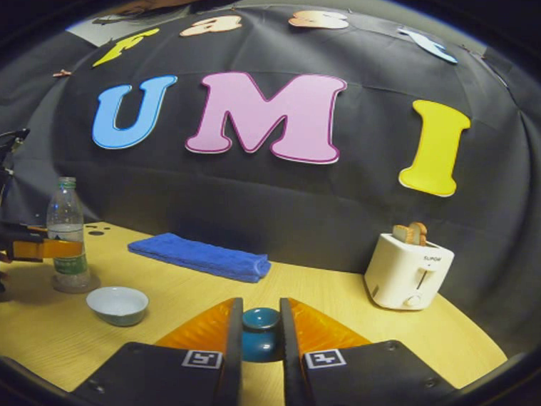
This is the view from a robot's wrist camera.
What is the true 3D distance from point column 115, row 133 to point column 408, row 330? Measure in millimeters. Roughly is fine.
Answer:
939
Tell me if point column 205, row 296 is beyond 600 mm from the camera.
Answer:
no
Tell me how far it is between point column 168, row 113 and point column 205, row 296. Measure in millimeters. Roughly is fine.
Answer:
524
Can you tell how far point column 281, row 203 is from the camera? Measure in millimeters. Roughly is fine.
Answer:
509
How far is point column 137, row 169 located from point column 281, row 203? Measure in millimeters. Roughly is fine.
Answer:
437
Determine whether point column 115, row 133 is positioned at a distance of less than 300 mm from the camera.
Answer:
no
